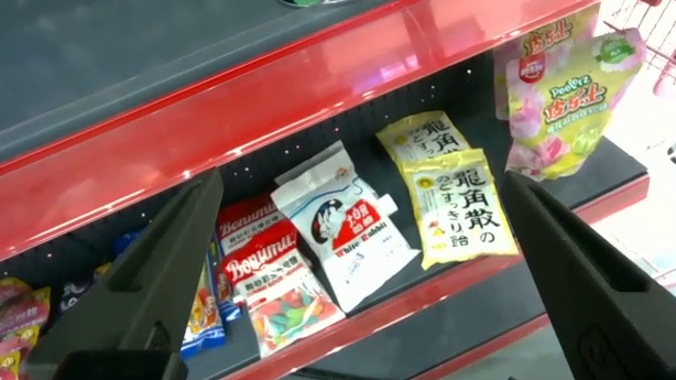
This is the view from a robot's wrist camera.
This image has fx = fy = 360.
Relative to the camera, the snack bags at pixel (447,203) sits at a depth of 54 centimetres.
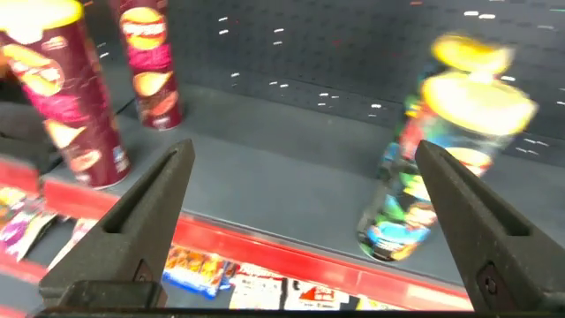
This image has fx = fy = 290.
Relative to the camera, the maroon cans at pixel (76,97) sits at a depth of 30 centimetres.
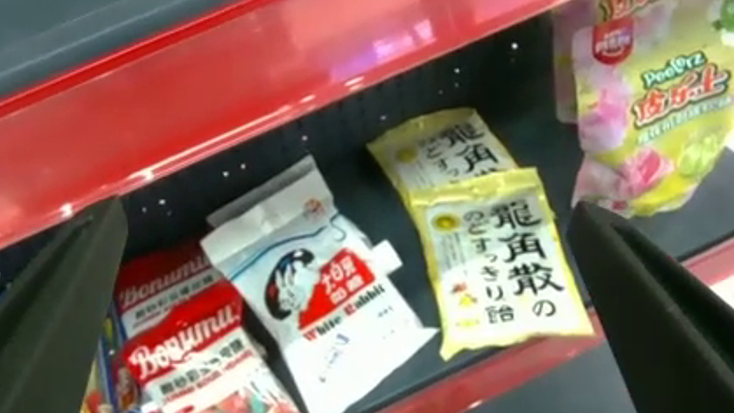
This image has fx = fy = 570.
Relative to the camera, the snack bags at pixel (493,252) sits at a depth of 55 centimetres.
